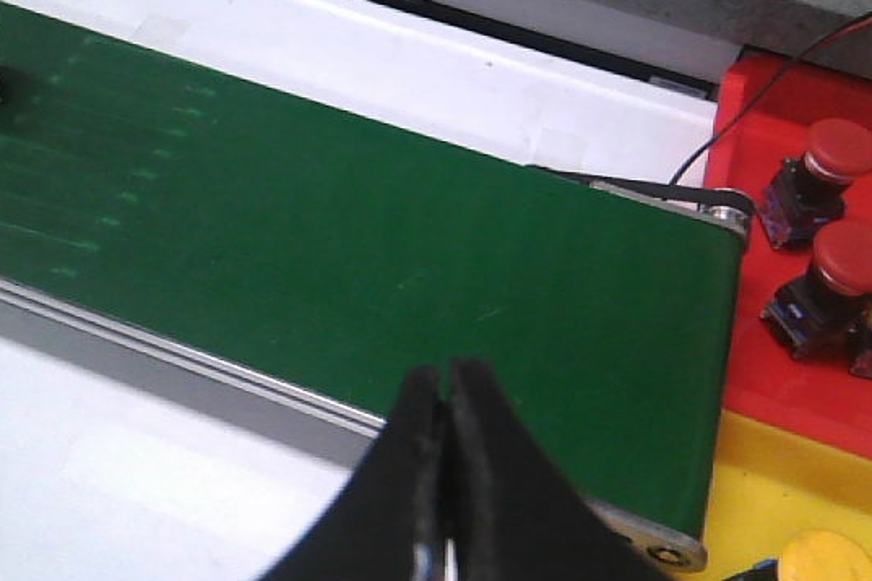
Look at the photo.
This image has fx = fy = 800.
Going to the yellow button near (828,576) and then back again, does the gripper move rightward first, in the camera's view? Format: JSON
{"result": "yes"}
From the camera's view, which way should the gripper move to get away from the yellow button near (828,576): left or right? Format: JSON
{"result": "left"}
